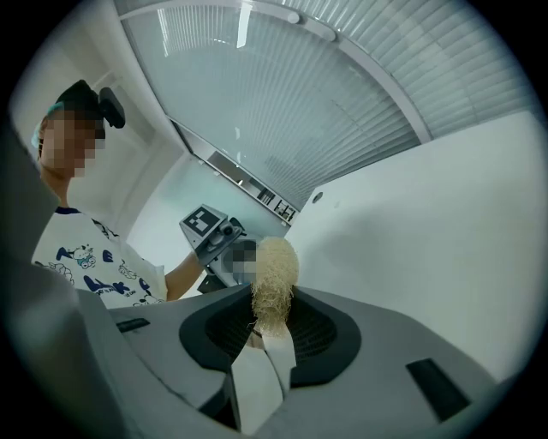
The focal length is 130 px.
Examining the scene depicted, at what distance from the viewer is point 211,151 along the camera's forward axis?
179.7 cm

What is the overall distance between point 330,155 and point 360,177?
7.51 inches

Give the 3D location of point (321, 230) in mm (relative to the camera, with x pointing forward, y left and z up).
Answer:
(376, -145, -35)

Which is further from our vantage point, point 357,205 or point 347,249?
point 357,205

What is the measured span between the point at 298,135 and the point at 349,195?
1.079ft

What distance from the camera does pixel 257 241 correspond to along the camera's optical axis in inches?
9.94

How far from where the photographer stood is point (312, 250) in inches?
13.78

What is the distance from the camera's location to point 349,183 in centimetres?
38.4

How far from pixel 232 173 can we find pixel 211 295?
87.75 inches

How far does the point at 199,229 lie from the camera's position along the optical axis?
0.694ft

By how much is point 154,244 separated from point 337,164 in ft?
7.891

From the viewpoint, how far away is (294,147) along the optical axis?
55.5cm

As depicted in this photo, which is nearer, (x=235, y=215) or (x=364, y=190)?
(x=364, y=190)

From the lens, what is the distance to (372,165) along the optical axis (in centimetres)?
31.9

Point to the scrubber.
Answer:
(274, 269)

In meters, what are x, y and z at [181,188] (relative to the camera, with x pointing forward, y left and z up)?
(1.666, 1.365, 0.456)

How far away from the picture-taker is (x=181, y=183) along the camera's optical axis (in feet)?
5.471

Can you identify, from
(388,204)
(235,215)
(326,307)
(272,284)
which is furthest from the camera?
(235,215)
